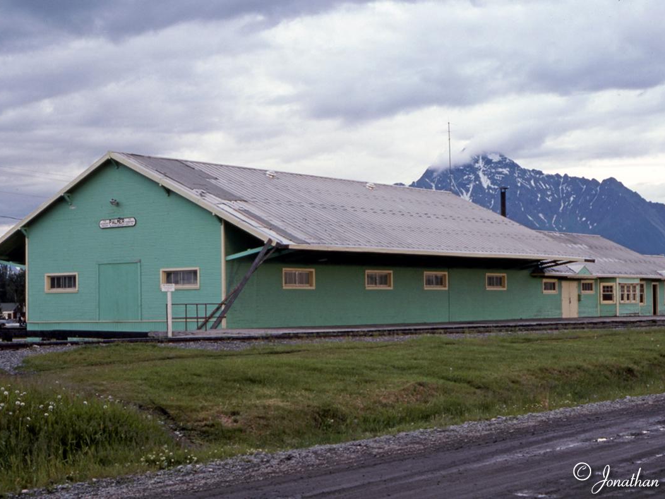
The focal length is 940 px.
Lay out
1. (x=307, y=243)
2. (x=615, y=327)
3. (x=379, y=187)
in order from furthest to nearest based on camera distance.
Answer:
1. (x=379, y=187)
2. (x=615, y=327)
3. (x=307, y=243)

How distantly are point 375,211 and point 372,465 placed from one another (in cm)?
3250

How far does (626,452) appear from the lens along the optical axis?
406 inches

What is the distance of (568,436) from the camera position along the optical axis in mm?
11842

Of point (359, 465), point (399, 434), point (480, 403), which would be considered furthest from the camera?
point (480, 403)

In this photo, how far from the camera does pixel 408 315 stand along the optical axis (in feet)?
130

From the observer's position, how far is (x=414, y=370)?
19.4 meters

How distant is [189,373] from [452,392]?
5011mm

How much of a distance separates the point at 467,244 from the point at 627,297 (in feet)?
62.0

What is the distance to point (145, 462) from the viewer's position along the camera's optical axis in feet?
36.5

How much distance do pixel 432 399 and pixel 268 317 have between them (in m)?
17.5

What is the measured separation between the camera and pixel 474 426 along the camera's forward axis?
13577 millimetres

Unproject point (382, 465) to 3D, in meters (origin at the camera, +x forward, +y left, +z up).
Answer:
(10.23, -0.54, -2.35)

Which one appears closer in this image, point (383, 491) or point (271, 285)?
point (383, 491)

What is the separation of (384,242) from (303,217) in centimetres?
330

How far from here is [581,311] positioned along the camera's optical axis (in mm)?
52004

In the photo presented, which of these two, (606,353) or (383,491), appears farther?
(606,353)

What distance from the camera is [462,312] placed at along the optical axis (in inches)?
1675

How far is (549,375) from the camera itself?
2099 centimetres

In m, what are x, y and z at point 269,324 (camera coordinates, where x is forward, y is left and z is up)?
(34.14, 2.29, -2.72)

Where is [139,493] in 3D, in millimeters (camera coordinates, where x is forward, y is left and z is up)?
(9229, 1892, -2397)

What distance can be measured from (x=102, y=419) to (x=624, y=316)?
153ft
